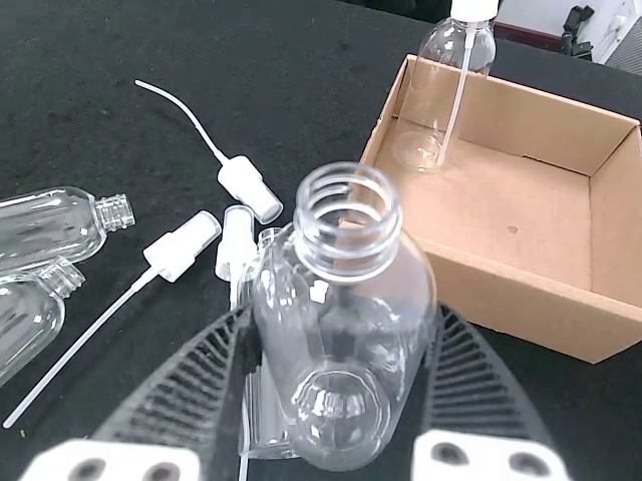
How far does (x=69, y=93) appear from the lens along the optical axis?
339 millimetres

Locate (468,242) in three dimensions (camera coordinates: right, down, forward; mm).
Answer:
(99, 5, 294)

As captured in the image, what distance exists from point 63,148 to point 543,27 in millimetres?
1508

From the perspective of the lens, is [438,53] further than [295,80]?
No

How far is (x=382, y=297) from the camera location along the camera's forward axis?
0.110 meters

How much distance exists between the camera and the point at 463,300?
9.90 inches

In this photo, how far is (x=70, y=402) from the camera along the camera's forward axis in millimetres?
225

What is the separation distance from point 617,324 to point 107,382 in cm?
25.2

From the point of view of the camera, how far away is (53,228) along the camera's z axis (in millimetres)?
261

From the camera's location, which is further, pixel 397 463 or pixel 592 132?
pixel 592 132

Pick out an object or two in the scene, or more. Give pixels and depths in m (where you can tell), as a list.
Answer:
- clear bottle (346, 252)
- cardboard box (522, 226): 0.304 m

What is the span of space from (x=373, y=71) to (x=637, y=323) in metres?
0.260

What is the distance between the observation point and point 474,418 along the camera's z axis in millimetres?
91

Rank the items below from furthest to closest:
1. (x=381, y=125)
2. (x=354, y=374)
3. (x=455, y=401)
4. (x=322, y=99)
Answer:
(x=322, y=99), (x=381, y=125), (x=354, y=374), (x=455, y=401)

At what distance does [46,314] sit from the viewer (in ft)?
0.766

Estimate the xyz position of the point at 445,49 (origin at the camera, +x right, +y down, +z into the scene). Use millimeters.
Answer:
(73, -103, 255)

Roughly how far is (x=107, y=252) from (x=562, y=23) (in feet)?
5.067

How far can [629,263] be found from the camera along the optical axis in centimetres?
25.0
